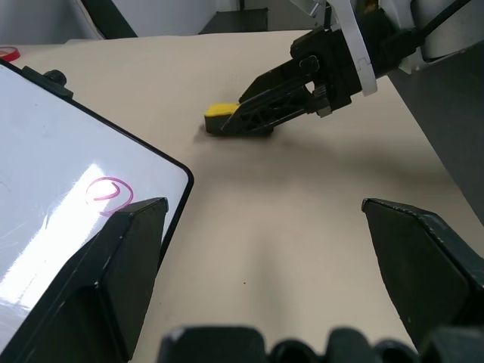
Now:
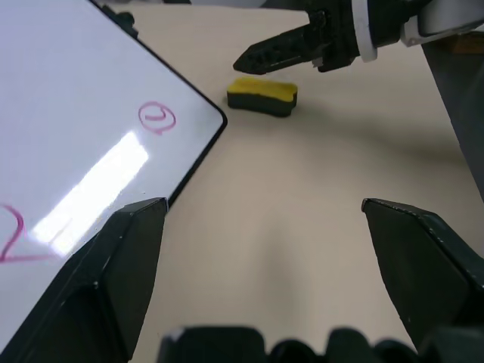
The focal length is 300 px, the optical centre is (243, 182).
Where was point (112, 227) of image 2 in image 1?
on the gripper
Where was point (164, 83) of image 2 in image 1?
[113, 148]
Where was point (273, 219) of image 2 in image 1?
[267, 293]
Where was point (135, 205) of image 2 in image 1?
on the gripper
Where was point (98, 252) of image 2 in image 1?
on the gripper
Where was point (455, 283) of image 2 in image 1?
on the gripper
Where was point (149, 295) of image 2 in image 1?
on the gripper
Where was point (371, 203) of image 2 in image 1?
on the gripper
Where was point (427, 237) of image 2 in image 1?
on the gripper
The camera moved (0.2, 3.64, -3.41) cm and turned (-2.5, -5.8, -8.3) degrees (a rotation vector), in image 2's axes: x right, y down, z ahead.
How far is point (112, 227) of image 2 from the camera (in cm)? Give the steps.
In image 1: it moves with the camera, so can't triangulate
Estimated depth ≈ 7.1 cm
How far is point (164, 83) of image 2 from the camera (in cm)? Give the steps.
In image 1: (113, 148)
Lens distortion: small
With the camera's turn undone = (113, 148) rotated by (2.5, 5.8, 8.3) degrees = (154, 120)
Shift in y = 120 - 83 = 37 px
Pixels from centre = 120 - 182 = -62 px
Depth = (focal length · move down - pixels from centre · move ahead) / shift = (300 · 3.64 - (-62) · (-3.41)) / 37 = (1092 - 211.42) / 37 = 880.58 / 37 = 23.8 cm
